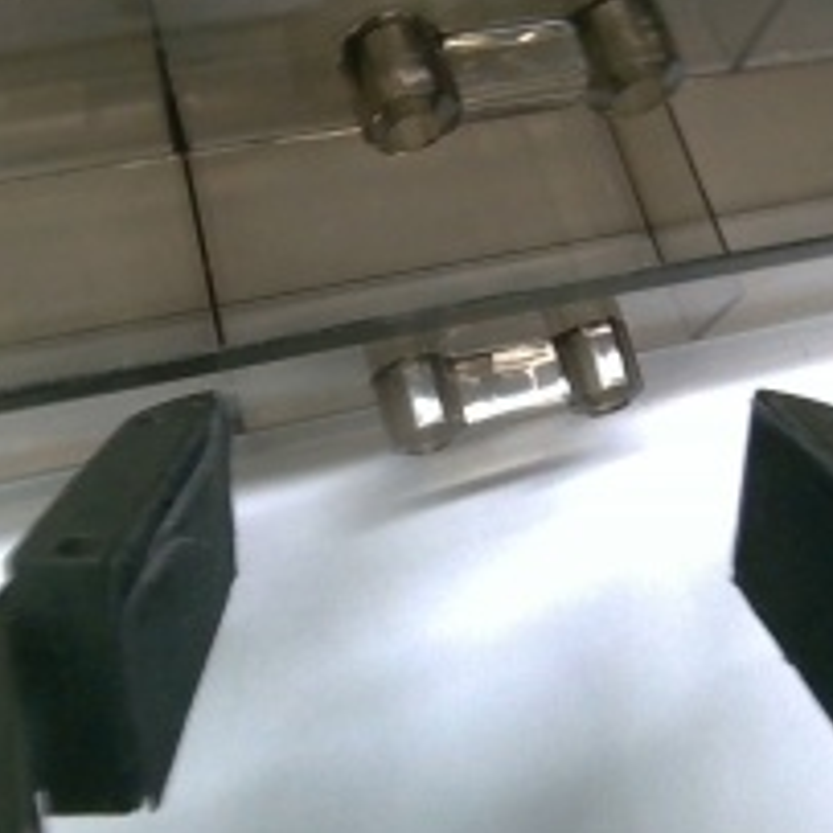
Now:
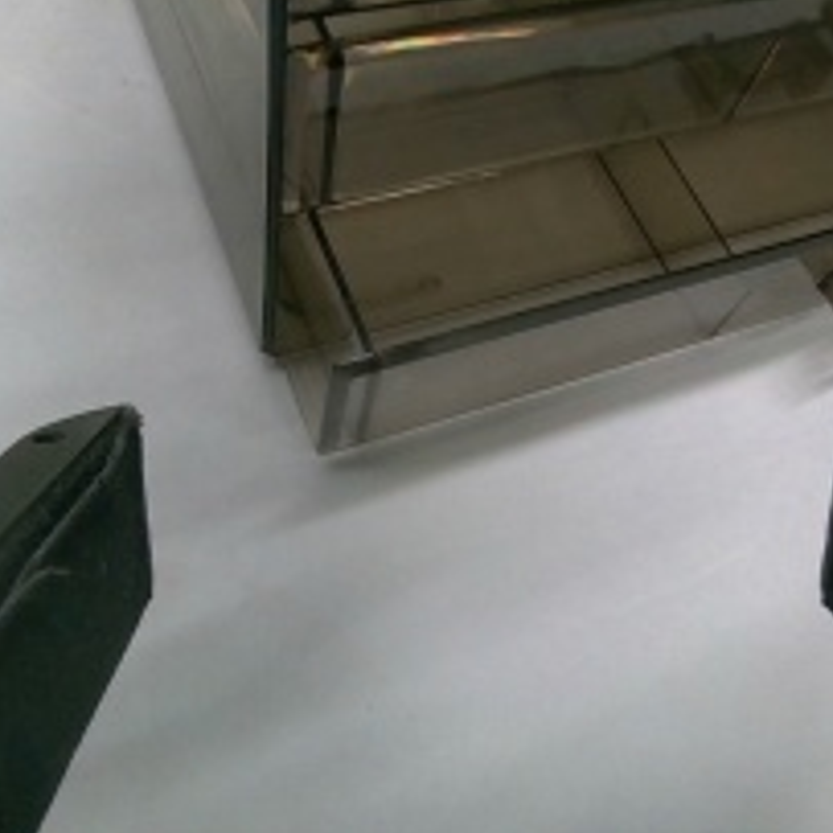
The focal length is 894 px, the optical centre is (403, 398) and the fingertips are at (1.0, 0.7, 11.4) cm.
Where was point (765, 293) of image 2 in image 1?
[321, 383]
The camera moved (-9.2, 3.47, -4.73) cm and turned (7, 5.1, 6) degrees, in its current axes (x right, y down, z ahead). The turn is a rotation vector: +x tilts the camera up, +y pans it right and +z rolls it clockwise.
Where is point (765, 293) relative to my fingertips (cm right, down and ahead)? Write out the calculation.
Same point in image 1: (321, 383)
Lens distortion: small
Without the rotation = (321, 383) rotated by (-7, -5.1, -6) degrees = (244, 506)
Shift in x = 244 - 765 = -521 px
Pixels from centre = 244 - 403 = -159 px
Depth = (focal length · move right - pixels from centre · move ahead) / shift = (894 · (-9.2) - (-159) · (-4.73)) / (-521) = (-8224.8 - 752.07) / (-521) = -8976.87 / (-521) = 17.2 cm
Right of the camera = (x - centre x) · depth / focal length = (765 - 403) · 17.2 / 894 = 7.0 cm
Down from the camera = (y - centre y) · depth / focal length = (293 - 398) · 17.2 / 894 = -2.0 cm
Offset = (right, down, depth) - fingertips = (7.0, -2.0, 17.2) - (1.0, 0.7, 11.4) = (6.0, -2.7, 5.8) cm
Between the fingers? no
